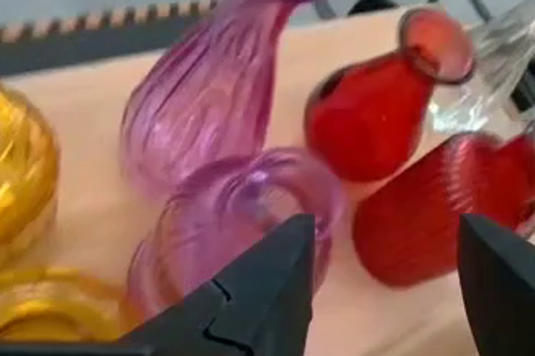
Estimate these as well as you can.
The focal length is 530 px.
Question: Left or right: which way must the jaws travel to line up with the red vase seen at (484, 176)?
Answer: right

Question: In the direction the fingers point, how far is the red vase seen at (484, 176) ahead of the jaws? No need to be exact. Spell it out.
Answer: one hundred eighteen millimetres

